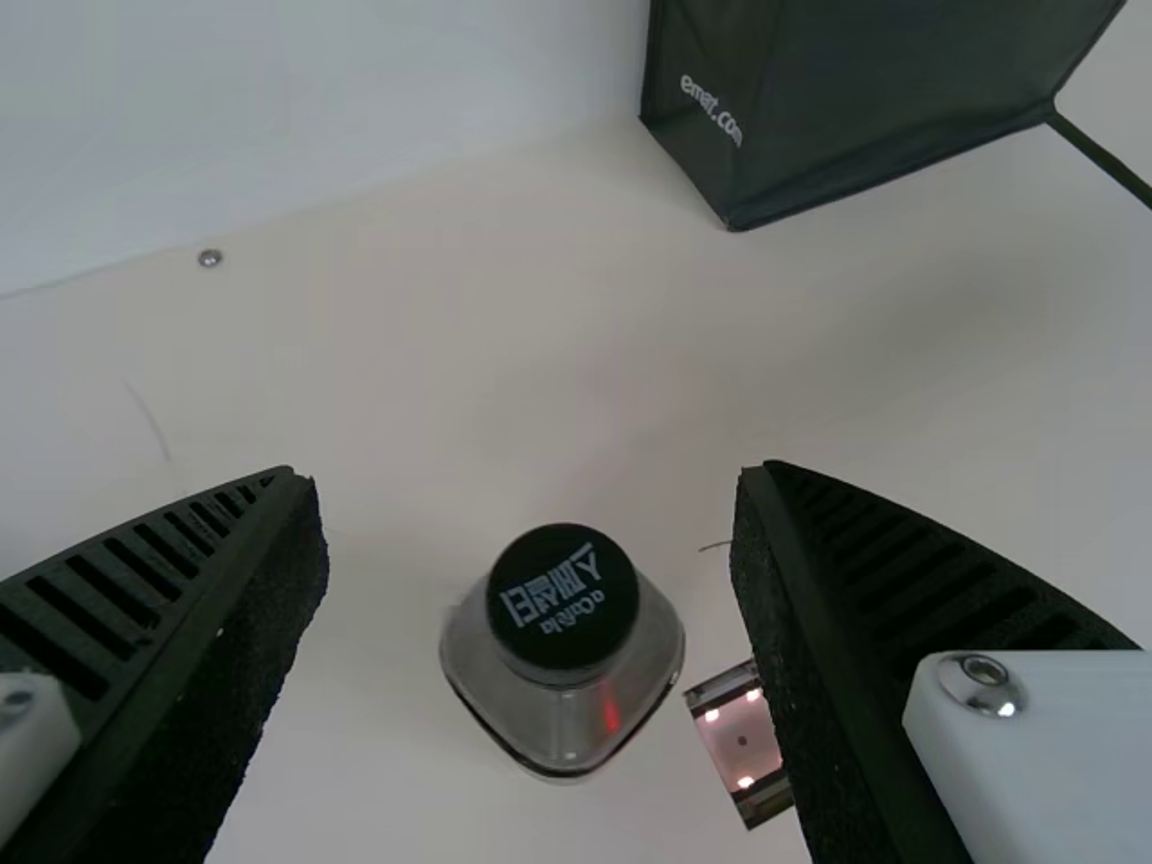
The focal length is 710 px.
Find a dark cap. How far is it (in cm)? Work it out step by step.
Pixel: (562, 598)
Endpoints: (486, 597), (638, 597)
Size in pixels = 638 − 486 = 152 px
Actual size ≈ 3.8 cm
Distance from the camera = focal length × actual size / size in pixels = 710 × 3.8 / 152 = 17.8 cm
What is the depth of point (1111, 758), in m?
0.060
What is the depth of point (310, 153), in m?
0.440
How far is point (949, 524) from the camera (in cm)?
36.6
